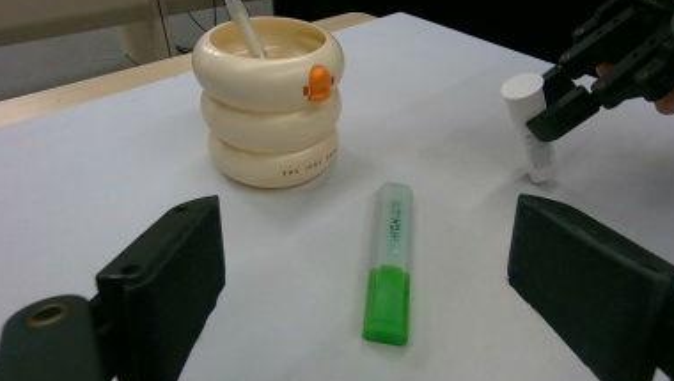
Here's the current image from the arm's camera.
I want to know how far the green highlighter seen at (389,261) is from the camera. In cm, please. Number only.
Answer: 23.2
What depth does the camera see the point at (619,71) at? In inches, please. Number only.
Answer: 9.0
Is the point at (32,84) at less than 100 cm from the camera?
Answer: no
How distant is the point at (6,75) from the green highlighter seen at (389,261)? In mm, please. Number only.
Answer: 2412
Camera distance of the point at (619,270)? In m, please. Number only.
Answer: 0.069
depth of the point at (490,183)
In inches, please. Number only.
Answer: 12.4
